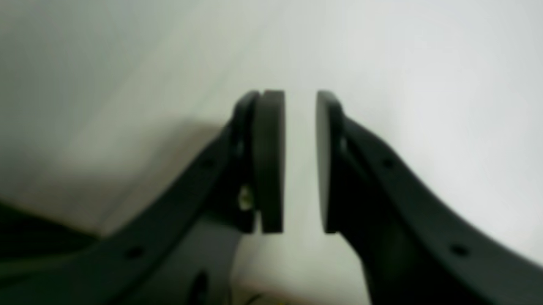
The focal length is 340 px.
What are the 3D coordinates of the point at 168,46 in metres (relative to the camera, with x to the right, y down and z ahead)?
(-0.065, -0.068, 0.215)

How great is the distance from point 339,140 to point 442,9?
17.2 cm

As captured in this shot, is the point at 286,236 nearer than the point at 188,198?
No

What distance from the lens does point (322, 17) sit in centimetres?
21.0

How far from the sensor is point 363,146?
0.088 meters

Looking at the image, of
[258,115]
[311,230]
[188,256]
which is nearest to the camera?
[188,256]

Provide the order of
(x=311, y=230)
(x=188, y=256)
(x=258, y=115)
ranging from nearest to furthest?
(x=188, y=256) < (x=258, y=115) < (x=311, y=230)

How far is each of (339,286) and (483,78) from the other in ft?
0.488

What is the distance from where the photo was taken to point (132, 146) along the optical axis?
0.669ft

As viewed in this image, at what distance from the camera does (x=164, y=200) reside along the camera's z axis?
74mm

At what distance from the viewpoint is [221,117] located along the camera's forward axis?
0.203 meters

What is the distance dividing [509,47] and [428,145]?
0.281 ft

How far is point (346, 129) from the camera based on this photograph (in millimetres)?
96

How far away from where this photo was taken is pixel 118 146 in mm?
204

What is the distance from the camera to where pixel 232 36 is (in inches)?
8.39

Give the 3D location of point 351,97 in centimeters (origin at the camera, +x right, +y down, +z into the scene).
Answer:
(4.8, -3.3, 19.7)

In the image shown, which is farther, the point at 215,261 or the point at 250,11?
the point at 250,11

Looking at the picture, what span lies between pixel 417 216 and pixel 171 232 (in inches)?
1.84

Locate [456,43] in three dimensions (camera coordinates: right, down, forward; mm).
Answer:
(117, -69, 198)

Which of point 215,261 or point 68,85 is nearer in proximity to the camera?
point 215,261

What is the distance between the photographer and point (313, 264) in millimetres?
180

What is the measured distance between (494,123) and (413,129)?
0.048 meters

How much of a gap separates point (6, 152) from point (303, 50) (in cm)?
18.7
